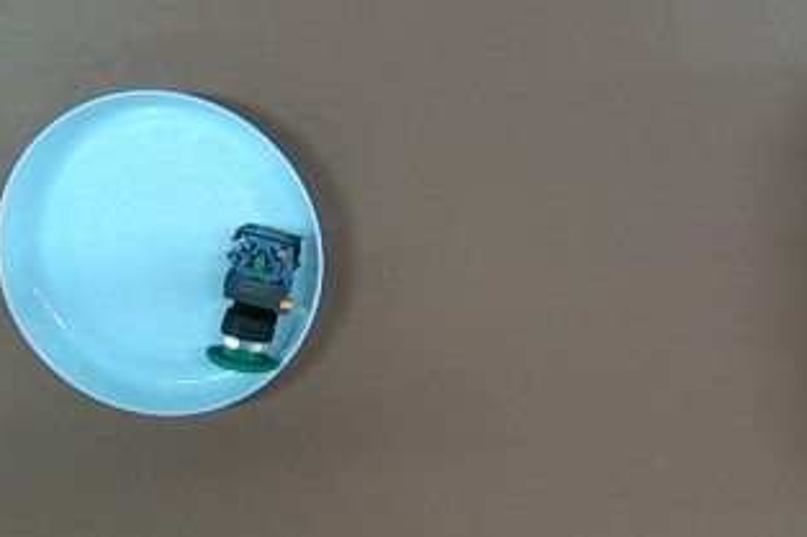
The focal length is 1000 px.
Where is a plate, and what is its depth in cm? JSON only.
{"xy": [129, 199], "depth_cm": 56.5}
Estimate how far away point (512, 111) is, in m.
0.55
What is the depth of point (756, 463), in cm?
58.1
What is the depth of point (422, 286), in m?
0.57
